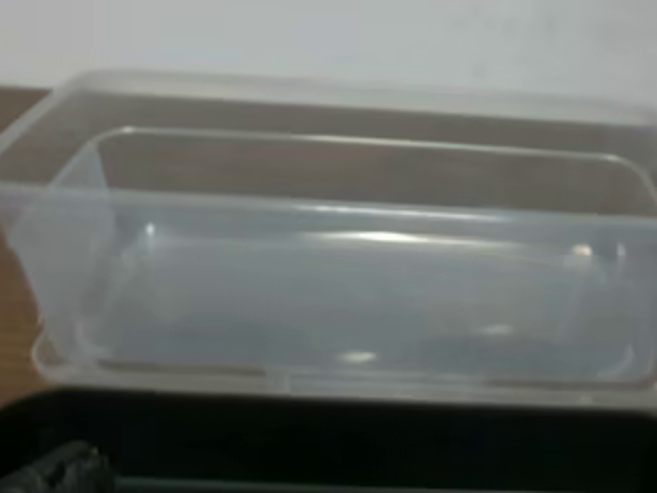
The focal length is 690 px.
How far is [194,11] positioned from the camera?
0.583 m

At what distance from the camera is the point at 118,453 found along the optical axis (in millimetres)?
291

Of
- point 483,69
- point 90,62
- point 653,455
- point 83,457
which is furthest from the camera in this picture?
point 90,62

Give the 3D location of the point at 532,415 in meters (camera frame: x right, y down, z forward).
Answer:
(0.079, 0.066, 0.261)

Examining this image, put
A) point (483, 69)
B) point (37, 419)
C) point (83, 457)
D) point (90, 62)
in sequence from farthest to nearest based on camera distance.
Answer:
point (90, 62)
point (483, 69)
point (37, 419)
point (83, 457)

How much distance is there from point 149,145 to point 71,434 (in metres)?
0.174

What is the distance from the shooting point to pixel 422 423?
10.58 inches

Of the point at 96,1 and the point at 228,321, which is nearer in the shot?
the point at 228,321

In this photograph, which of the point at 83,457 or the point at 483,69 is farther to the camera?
the point at 483,69

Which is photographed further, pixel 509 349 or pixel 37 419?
pixel 509 349

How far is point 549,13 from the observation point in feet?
1.746

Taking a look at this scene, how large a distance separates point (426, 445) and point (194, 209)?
0.421 ft

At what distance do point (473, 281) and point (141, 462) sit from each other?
6.00 inches

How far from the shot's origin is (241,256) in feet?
0.936

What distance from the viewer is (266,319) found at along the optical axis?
30.8 cm

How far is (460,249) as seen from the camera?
273mm

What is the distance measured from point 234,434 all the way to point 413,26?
15.40 inches

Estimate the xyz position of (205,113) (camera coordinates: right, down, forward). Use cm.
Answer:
(-6.6, -7.4, 39.5)

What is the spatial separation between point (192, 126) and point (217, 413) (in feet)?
0.599

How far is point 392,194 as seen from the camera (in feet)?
1.347

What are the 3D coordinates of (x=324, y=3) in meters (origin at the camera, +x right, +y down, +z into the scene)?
(-0.002, -0.197, 0.560)

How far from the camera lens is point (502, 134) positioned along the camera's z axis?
1.221 feet

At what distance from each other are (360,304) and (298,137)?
136 mm
